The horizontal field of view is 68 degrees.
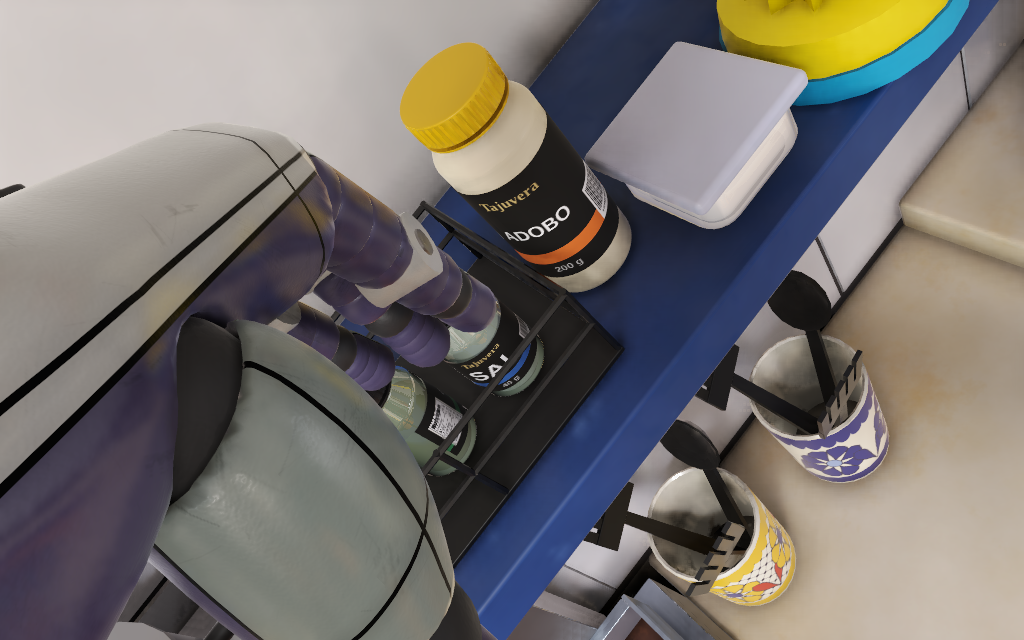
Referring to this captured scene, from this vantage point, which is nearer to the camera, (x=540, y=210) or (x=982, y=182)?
(x=540, y=210)

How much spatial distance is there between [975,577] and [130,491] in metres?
0.94

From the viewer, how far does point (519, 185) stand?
0.37 metres

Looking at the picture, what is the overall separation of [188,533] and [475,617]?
44 mm

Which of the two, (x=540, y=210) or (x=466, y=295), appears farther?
(x=540, y=210)

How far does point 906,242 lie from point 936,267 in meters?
0.06

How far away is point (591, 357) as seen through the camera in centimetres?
41.9

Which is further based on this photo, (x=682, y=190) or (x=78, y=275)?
(x=682, y=190)

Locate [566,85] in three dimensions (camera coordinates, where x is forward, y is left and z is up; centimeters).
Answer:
(54.6, -3.9, 16.8)

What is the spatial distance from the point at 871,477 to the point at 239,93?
2.645 feet

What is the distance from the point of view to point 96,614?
0.06 metres

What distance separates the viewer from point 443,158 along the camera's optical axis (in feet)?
1.21

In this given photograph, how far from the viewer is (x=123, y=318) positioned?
0.07 m

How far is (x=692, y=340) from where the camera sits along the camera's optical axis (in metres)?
0.40

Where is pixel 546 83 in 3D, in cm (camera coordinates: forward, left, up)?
(56.0, -2.5, 17.4)

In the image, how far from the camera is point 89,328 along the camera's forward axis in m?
0.07

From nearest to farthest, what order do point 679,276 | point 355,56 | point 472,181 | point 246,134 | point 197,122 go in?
point 246,134 < point 472,181 < point 679,276 < point 197,122 < point 355,56

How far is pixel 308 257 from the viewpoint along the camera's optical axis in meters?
0.11

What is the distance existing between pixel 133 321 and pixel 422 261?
0.09 meters

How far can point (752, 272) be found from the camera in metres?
0.40

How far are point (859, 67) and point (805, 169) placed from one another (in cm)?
5.7

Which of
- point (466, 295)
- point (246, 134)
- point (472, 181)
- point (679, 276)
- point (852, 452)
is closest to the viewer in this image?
point (246, 134)

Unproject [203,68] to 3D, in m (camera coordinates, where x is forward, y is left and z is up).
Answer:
(0.440, 0.178, 0.145)
